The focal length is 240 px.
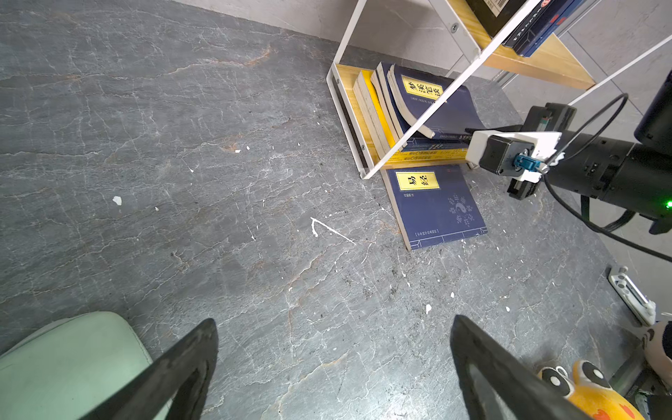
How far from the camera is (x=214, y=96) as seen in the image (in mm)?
330

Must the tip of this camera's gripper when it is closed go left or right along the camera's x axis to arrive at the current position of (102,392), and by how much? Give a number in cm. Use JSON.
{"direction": "left", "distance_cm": 15.3}

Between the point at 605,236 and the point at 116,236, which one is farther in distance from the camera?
the point at 605,236

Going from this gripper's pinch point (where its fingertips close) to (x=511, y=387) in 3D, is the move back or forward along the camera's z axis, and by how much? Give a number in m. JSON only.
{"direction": "back", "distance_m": 0.030}

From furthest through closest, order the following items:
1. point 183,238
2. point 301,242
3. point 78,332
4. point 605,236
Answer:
point 605,236, point 301,242, point 183,238, point 78,332

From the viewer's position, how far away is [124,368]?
0.168 meters

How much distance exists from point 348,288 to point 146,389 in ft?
0.789

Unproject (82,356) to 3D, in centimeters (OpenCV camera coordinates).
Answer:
(-17.2, 10.0, 16.0)

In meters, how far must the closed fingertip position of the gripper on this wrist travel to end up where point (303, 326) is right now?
0.177

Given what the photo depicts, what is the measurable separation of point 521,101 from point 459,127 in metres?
0.603

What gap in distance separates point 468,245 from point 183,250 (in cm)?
41.6

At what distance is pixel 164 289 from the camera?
0.718ft

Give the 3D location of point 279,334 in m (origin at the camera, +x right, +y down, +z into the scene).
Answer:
(-0.058, 0.128, 0.239)

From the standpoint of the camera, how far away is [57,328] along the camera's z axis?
0.162 m

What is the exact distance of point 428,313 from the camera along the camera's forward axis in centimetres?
31.5

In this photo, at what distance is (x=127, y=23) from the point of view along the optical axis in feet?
1.064

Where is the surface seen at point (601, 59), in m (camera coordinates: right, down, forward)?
(0.703, -0.344, 0.619)

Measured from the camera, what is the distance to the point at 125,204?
0.772 feet

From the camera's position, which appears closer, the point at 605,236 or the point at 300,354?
the point at 300,354

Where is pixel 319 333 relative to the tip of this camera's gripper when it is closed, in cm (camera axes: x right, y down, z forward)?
(-1.6, 8.4, 15.9)

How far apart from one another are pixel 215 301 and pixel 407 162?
1.021 feet

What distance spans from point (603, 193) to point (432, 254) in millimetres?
194

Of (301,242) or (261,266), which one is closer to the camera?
(261,266)

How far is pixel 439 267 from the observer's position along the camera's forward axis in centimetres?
35.7

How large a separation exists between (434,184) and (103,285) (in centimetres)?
44.3

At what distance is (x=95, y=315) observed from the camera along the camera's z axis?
6.90 inches

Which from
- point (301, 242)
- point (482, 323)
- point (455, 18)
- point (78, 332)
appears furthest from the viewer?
point (482, 323)
